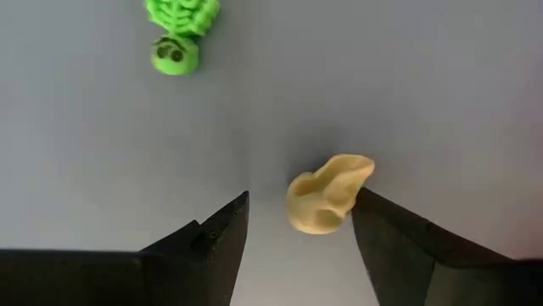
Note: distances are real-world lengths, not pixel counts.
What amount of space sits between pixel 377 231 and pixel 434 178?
1.51 inches

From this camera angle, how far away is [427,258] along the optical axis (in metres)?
0.06

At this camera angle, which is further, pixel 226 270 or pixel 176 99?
pixel 176 99

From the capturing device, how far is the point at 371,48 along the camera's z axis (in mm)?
88

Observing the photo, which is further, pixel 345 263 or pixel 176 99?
pixel 345 263

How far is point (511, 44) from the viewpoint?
8.6 centimetres

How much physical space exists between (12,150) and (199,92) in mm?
80

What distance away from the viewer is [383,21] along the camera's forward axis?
8.5 centimetres

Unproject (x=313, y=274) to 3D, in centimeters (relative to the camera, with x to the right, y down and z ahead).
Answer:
(1.8, 5.4, 12.3)

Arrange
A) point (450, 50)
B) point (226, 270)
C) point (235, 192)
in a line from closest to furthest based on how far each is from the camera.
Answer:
point (226, 270), point (450, 50), point (235, 192)

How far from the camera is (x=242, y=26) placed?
0.09 metres

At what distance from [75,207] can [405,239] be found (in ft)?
0.41

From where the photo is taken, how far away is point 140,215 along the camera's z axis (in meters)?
0.12

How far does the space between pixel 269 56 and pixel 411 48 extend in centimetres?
4.6

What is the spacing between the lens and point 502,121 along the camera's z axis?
9.4 cm

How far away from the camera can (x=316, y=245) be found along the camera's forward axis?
0.383 feet

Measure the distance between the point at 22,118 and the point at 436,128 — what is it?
151 mm

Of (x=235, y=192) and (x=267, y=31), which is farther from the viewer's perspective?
(x=235, y=192)

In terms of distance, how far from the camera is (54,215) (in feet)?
0.38

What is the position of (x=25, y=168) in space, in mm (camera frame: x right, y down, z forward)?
(-99, 5, 109)

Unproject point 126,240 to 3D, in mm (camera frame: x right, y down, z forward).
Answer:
(-65, 37, 120)

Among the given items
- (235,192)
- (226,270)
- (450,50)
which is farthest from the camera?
(235,192)

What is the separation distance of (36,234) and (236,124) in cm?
10.5
